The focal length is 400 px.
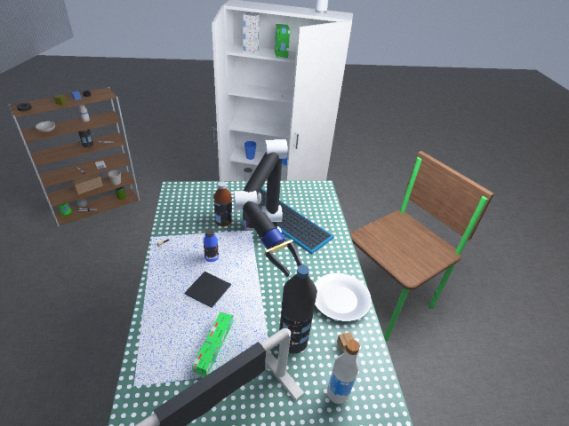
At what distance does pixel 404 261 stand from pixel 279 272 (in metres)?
0.847

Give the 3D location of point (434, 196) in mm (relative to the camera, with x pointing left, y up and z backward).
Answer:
(-769, 84, -2032)

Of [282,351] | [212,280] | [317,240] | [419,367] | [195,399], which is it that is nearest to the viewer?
[195,399]

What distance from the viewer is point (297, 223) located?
1.545 meters

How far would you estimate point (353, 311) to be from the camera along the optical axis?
1.251 metres

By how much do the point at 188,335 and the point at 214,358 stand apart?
11.5 cm

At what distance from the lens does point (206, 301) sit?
49.08 inches

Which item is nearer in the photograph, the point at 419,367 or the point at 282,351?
the point at 282,351

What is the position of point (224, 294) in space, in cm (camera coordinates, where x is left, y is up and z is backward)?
(19.4, -26.3, -128.0)

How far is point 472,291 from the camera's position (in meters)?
2.439

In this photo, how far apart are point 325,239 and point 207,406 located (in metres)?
0.777

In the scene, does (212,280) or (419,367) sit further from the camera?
(419,367)

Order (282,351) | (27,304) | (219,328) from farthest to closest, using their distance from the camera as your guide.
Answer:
(27,304), (219,328), (282,351)

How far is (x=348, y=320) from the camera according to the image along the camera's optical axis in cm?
120.7

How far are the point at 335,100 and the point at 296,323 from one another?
5.735ft

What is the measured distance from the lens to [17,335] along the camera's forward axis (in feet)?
6.623

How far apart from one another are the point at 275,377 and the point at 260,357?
0.214 m

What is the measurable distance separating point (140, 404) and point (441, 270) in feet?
4.853

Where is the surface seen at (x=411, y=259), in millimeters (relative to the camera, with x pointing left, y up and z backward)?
(-630, -232, -1969)

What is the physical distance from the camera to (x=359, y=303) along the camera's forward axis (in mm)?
1276

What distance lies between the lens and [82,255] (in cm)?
245.9

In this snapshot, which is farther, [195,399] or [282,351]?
[282,351]

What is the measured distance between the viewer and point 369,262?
257.2 centimetres
